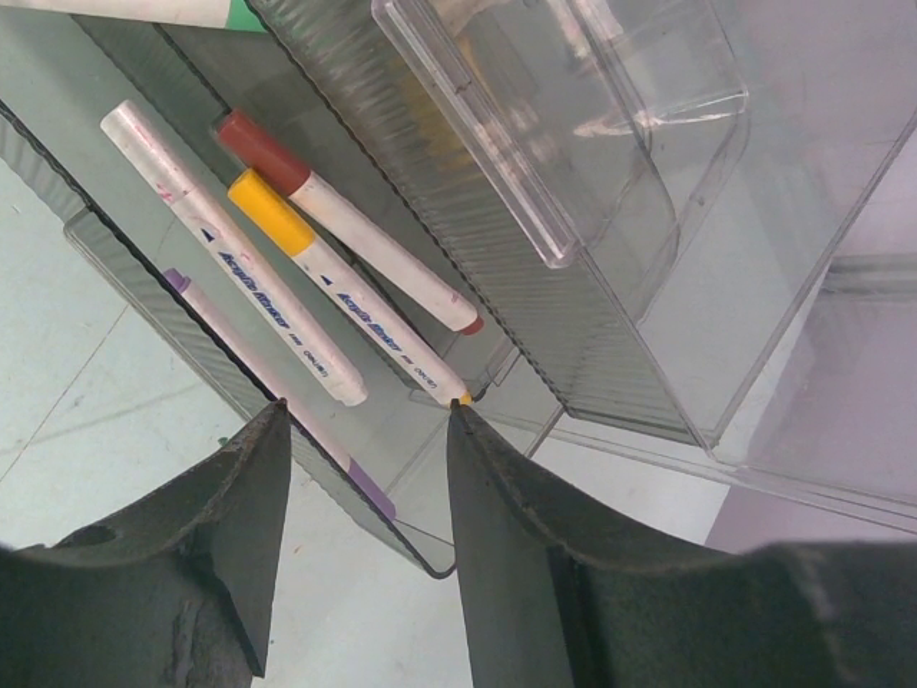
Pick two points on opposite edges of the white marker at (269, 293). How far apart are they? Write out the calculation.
Physical span ~ 11.9 cm
Edges: (113, 111), (361, 400)
Span in the image = sqrt((361 - 113)**2 + (400 - 111)**2) = 381 px
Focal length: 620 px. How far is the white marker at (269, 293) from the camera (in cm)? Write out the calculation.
Depth = focal length * physical span / span in the image = 620 * 11.9 / 381 = 19.4 cm
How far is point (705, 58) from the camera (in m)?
0.255
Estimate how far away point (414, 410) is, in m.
0.319
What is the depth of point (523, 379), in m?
0.253
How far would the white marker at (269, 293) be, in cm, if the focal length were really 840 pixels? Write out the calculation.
Depth = focal length * physical span / span in the image = 840 * 11.9 / 381 = 26.2 cm
